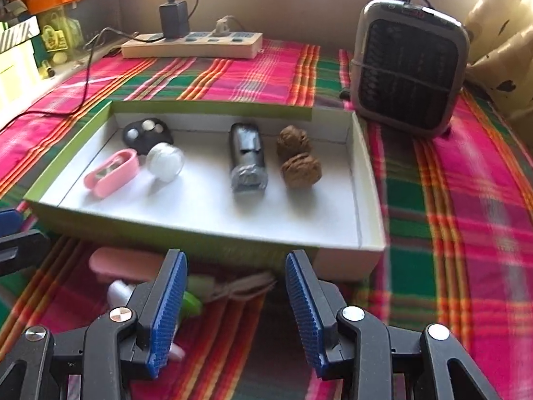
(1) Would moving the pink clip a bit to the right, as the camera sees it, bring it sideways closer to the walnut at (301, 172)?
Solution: yes
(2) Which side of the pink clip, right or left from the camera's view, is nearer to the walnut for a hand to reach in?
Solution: right
